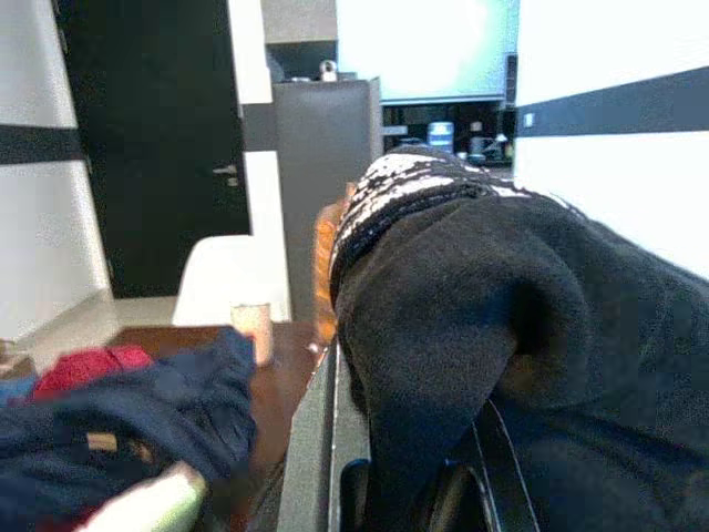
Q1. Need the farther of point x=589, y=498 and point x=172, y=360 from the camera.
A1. point x=172, y=360

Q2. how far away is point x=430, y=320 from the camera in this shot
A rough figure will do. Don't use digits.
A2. seven centimetres

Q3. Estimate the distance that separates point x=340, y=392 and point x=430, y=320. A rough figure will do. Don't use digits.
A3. two centimetres

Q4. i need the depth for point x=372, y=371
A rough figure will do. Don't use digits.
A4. seven centimetres

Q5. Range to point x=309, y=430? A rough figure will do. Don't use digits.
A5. seven centimetres

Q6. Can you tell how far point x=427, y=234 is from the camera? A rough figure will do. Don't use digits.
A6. eight centimetres

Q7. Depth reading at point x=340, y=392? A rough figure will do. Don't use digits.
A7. eight centimetres

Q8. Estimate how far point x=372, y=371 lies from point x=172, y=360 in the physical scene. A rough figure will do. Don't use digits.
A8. forty-four centimetres

